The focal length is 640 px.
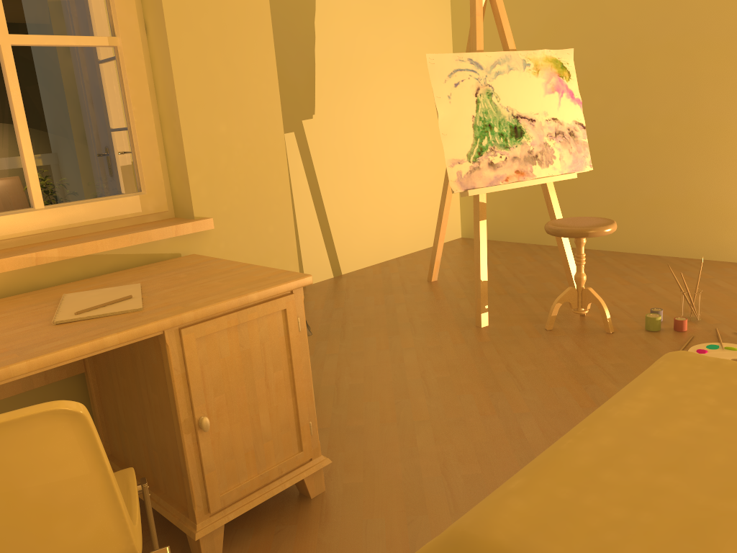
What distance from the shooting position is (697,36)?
13.6 ft

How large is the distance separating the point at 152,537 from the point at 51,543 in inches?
18.2

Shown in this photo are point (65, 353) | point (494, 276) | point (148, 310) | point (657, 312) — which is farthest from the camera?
point (494, 276)

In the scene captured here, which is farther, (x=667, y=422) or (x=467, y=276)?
(x=467, y=276)

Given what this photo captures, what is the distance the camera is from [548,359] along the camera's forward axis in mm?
2954

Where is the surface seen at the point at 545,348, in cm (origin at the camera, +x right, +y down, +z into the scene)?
(86, 35, 309)

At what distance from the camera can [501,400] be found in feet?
8.48

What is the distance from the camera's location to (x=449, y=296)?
408 centimetres

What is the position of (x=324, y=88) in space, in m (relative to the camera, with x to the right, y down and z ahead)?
(-0.31, -1.33, 4.54)

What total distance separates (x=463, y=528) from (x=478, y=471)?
3.19 feet

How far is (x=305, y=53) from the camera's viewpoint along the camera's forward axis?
438 centimetres

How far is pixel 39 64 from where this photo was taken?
6.83ft

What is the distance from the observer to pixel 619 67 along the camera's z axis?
4.54 m

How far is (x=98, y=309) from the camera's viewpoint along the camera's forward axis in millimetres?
1663

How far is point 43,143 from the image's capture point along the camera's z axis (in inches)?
83.4

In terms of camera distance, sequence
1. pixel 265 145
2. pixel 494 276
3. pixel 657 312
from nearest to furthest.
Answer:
pixel 265 145 < pixel 657 312 < pixel 494 276

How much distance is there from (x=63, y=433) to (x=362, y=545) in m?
1.05

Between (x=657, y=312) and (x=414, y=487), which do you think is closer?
(x=414, y=487)

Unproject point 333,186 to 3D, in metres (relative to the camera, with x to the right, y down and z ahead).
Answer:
(-0.26, -0.67, 4.70)

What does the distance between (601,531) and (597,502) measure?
0.08m

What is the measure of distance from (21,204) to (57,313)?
641mm

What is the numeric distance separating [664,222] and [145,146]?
369cm

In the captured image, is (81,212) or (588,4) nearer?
(81,212)
